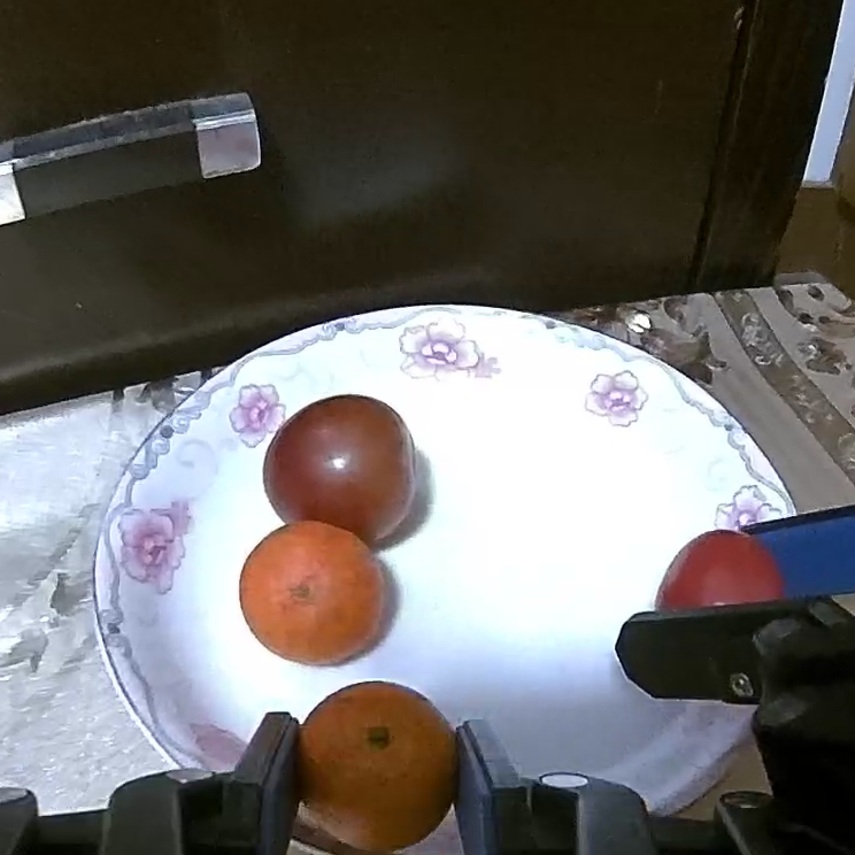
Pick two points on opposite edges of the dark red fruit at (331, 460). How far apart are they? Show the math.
True span ≈ 3.9 cm
Endpoints: (270, 444), (415, 484)
Span in pixels = √((415 - 270)² + (484 - 444)²) = 150 px
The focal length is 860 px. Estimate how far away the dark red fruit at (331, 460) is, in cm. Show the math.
Depth = focal length × true span / span in pixels = 860 × 3.9 / 150 = 22.4 cm
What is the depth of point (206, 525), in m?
0.24
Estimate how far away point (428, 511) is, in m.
0.25
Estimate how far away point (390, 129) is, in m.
0.25
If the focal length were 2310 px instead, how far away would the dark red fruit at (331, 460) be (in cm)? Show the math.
Depth = focal length × true span / span in pixels = 2310 × 3.9 / 150 = 60.1 cm
